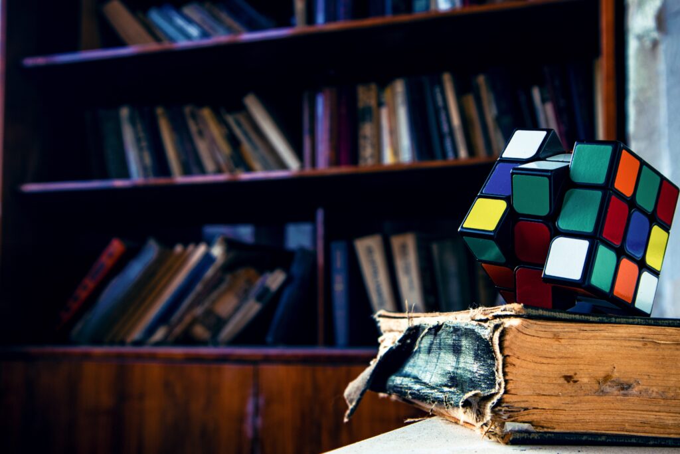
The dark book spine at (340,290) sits 1.76 m from the camera.
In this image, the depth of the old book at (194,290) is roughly 1.79 m.
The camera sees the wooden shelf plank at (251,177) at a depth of 1.73 m.
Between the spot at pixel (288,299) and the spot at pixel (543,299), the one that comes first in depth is the spot at pixel (543,299).
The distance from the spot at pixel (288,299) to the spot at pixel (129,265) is 0.32 m.
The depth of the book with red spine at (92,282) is 1.84 m.
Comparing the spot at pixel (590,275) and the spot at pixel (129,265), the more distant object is the spot at pixel (129,265).
